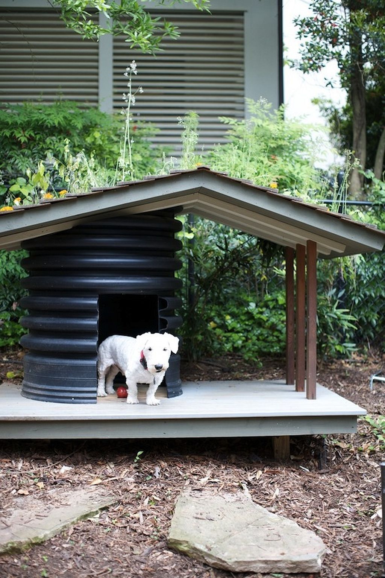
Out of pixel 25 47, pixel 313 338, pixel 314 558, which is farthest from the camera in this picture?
pixel 25 47

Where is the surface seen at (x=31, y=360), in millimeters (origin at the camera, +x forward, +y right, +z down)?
(5426, -1346, 600)

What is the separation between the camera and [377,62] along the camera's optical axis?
951 cm

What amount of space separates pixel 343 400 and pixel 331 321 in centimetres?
259

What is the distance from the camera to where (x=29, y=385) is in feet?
17.9

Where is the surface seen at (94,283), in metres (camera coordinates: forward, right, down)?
(5.17, -0.78, -0.04)

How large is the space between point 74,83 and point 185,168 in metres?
3.99

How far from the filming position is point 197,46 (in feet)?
33.1

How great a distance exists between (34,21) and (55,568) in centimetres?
871

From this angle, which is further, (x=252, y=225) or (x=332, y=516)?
(x=252, y=225)

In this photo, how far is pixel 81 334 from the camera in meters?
5.20

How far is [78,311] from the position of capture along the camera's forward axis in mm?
5188

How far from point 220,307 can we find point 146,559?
4.51 m

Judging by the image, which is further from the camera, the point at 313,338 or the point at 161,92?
the point at 161,92

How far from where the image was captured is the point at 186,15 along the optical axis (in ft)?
32.9

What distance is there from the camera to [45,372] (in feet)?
17.4

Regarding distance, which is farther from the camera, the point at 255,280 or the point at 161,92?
the point at 161,92

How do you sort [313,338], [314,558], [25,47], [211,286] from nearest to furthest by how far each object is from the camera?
[314,558] < [313,338] < [211,286] < [25,47]

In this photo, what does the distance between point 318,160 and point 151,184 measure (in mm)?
4348

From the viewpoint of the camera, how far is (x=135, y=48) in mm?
9984

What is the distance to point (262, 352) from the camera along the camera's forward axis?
8133 millimetres

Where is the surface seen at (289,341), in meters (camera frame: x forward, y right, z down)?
(6.16, 0.92, 0.50)

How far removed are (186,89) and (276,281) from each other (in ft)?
12.3
